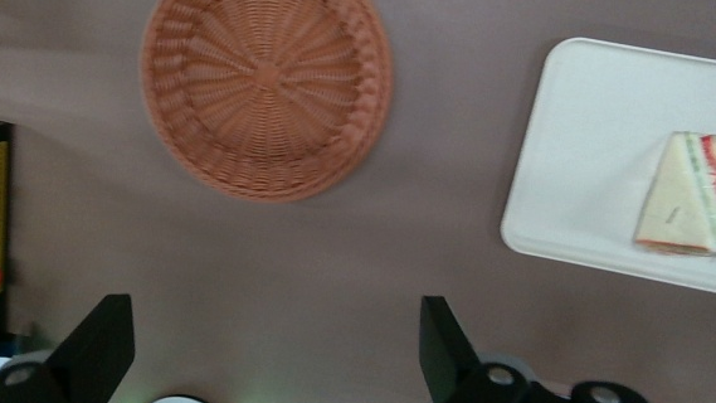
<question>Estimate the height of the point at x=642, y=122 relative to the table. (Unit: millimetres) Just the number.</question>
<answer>0</answer>
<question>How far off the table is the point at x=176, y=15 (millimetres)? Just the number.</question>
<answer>42</answer>
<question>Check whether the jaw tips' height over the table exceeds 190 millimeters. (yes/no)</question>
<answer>Yes.</answer>
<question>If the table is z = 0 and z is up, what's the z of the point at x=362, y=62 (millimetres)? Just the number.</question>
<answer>28</answer>
